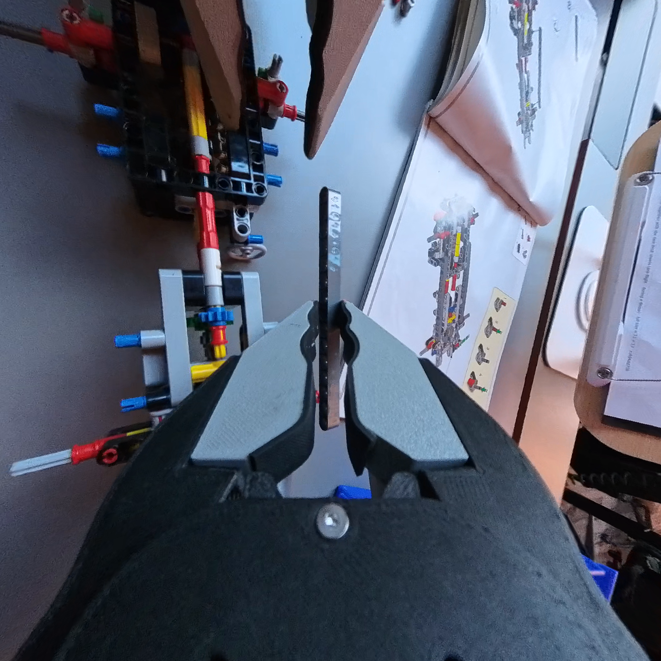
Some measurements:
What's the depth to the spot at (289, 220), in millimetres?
190 millimetres
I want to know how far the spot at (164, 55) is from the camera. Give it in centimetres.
11.8 centimetres
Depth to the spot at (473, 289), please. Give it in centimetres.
27.6 centimetres
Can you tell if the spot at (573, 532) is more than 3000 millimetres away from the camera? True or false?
false
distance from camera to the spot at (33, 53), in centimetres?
12.7 centimetres
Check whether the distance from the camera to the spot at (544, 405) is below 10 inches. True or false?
false
